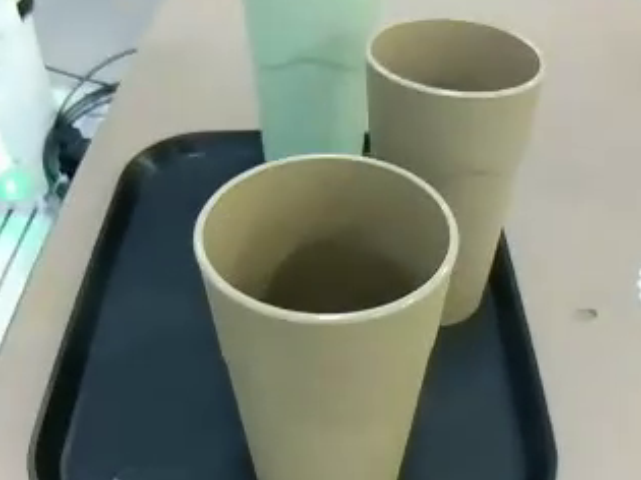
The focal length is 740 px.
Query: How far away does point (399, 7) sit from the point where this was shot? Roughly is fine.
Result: ~0.78 m
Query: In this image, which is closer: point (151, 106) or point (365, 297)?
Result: point (365, 297)
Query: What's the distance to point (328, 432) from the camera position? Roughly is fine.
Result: ~0.25 m
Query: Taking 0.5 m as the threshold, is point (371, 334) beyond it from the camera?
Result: no
